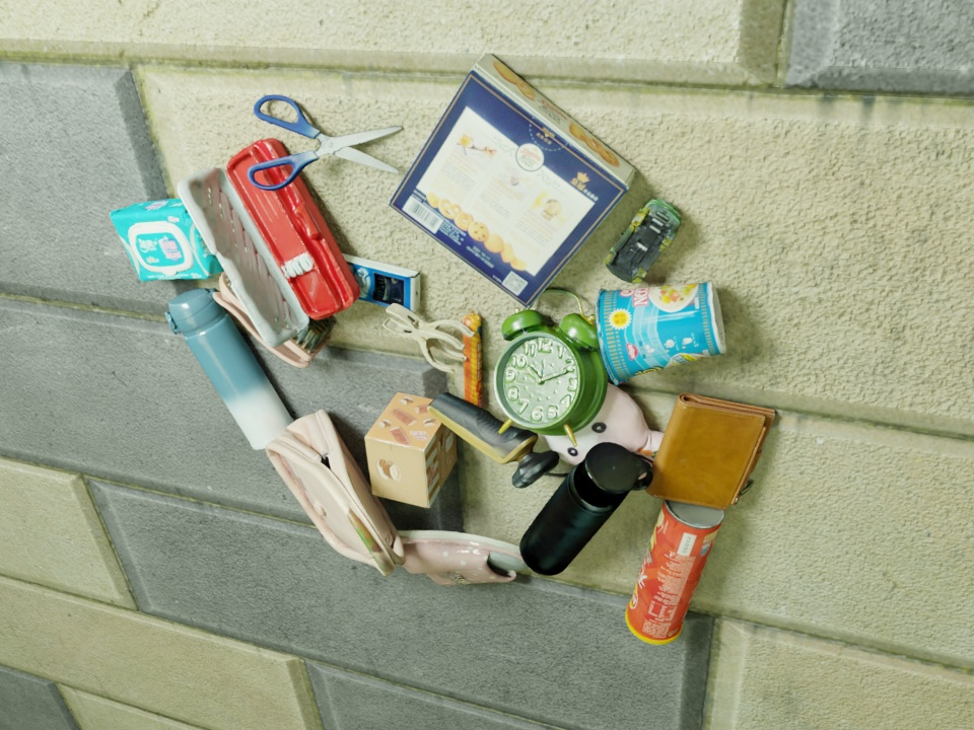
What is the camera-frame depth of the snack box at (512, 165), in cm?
90.2
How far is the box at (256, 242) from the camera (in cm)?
99.2
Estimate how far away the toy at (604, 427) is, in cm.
103.2
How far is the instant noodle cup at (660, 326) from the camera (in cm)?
90.8
